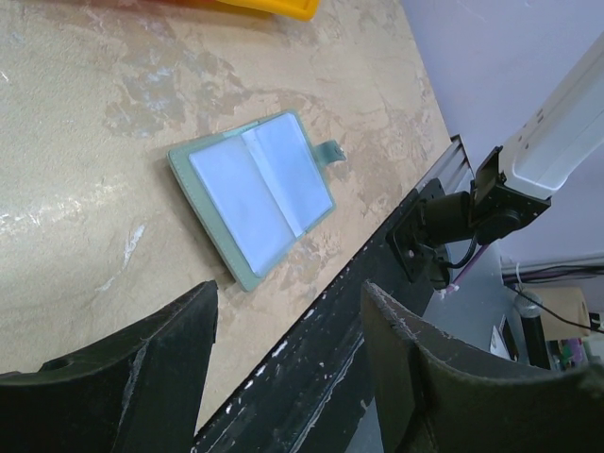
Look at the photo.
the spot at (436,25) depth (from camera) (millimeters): 635
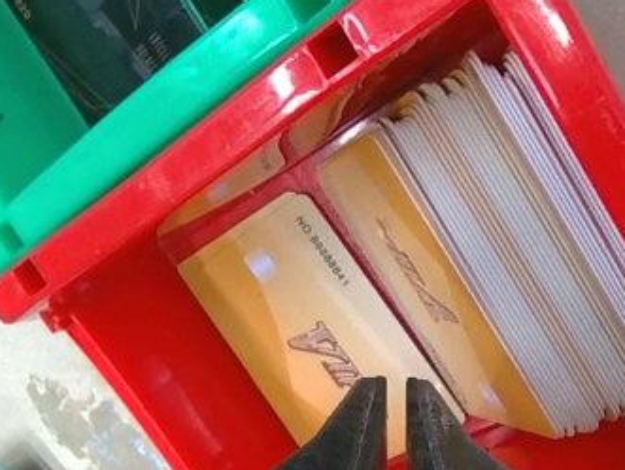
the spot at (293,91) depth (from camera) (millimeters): 130
